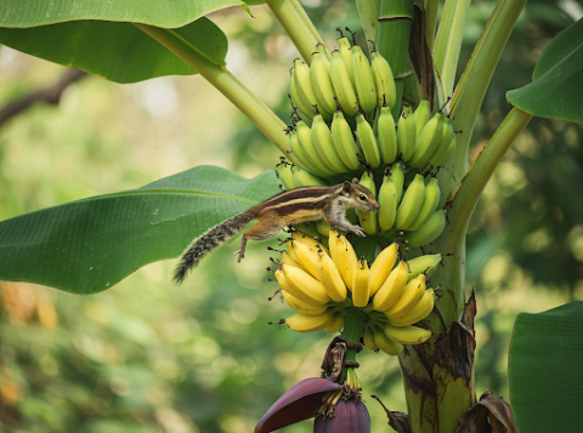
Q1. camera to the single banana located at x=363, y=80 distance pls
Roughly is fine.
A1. In this image, the depth of the single banana located at x=363, y=80 is roughly 0.92 meters.

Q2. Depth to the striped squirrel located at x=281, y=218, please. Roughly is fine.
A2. The picture puts the striped squirrel located at x=281, y=218 at a depth of 0.95 meters.

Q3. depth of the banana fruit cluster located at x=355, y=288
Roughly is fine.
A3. Relative to the camera, the banana fruit cluster located at x=355, y=288 sits at a depth of 0.86 meters.

